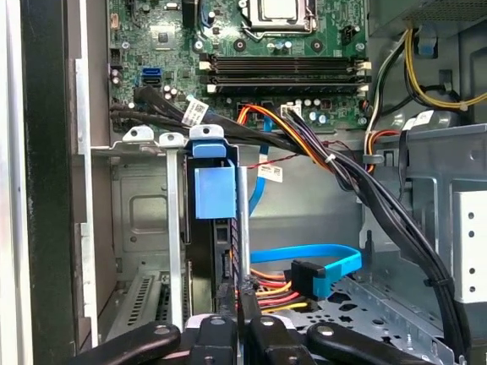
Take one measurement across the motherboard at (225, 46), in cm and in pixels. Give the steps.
True span: about 24.1 cm
Edge pixels: (110, 46), (365, 46)
Span in the image = 365 - 110 = 255 px
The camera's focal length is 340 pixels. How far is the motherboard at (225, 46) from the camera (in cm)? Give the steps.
Depth = focal length * true span / span in the image = 340 * 24.1 / 255 = 32.1 cm
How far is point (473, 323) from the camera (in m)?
0.209
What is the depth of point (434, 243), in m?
0.245
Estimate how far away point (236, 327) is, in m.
0.120
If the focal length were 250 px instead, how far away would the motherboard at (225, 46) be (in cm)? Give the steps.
Depth = focal length * true span / span in the image = 250 * 24.1 / 255 = 23.6 cm
